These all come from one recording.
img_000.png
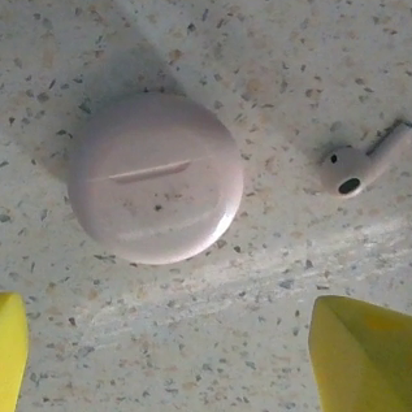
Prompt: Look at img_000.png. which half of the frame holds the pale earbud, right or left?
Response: right

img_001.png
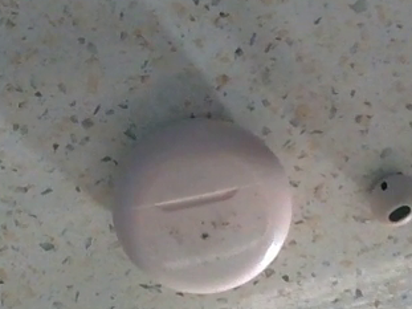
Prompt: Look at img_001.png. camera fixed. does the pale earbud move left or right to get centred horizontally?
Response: left

